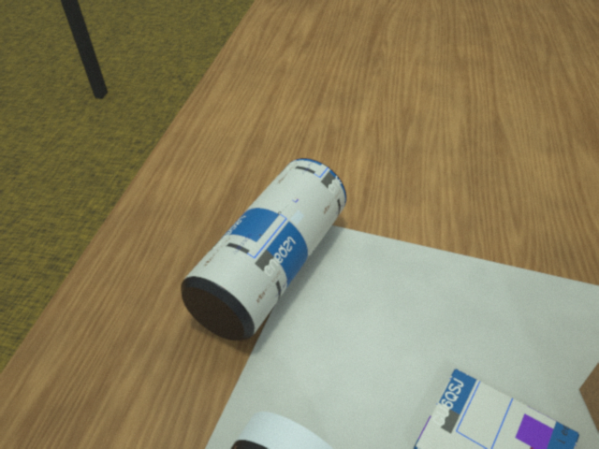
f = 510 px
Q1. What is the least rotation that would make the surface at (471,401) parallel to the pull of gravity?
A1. Approximately 90°.

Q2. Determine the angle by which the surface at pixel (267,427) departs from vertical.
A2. Approximately 63°.

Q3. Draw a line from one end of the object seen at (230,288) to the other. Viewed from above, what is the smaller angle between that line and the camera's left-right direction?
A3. Approximately 61°.

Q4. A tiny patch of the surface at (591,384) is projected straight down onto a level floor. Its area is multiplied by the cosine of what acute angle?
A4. Approximately 90°.

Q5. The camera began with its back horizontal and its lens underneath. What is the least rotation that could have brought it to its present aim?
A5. Approximately 46°.

